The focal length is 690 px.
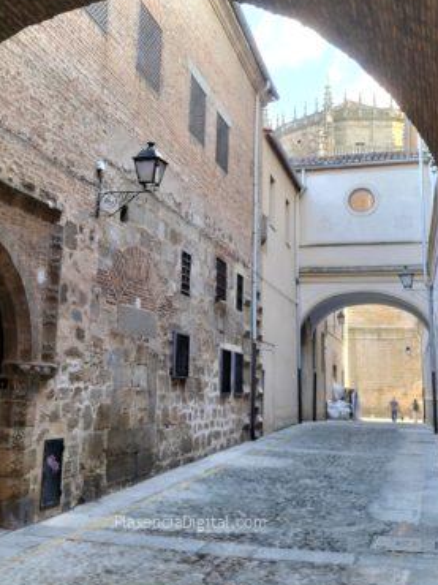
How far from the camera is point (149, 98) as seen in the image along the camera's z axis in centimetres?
939

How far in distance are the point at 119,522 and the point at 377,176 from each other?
1722 cm

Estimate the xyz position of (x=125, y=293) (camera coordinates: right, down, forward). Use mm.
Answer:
(-1164, 5, 8589)

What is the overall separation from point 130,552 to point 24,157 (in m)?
3.56

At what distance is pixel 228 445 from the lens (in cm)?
1332

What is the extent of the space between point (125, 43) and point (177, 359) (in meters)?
4.59

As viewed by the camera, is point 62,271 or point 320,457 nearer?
point 62,271

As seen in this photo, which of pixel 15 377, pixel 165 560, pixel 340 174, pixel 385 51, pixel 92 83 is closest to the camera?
pixel 385 51

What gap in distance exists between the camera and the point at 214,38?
12.7 m

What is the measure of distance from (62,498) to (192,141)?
6.42 meters

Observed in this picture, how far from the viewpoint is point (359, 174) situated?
2187cm

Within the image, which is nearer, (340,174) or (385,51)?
(385,51)

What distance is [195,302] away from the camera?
11405 millimetres

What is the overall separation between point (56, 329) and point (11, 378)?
0.65 metres

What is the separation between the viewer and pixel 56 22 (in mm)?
6889

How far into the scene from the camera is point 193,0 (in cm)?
1153

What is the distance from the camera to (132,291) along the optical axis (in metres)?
8.80

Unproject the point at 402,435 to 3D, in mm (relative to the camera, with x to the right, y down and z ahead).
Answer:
(4610, 3583, 17933)

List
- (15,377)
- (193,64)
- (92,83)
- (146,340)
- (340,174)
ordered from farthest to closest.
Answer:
1. (340,174)
2. (193,64)
3. (146,340)
4. (92,83)
5. (15,377)

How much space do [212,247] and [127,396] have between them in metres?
4.54

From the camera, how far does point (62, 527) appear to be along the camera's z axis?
21.0ft

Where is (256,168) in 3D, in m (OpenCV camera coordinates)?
(0.88, -2.89, 15.98)
